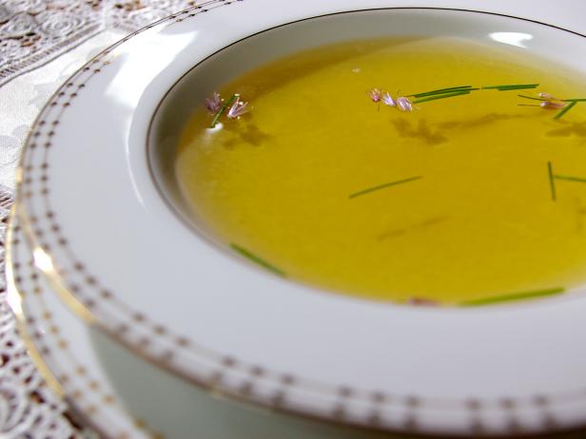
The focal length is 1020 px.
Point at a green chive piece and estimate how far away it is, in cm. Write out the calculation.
Location: (513, 296)
Edges: (459, 304), (564, 290)
Span in the image = sqrt((564 - 459)^2 + (304 - 290)^2) = 106 px
Actual span ≈ 3.0 cm
Depth = focal length * actual span / span in the image = 1020 * 3.0 / 106 = 28.9 cm
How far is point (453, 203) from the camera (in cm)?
32.7
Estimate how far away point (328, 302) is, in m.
0.270
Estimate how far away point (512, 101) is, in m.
0.378
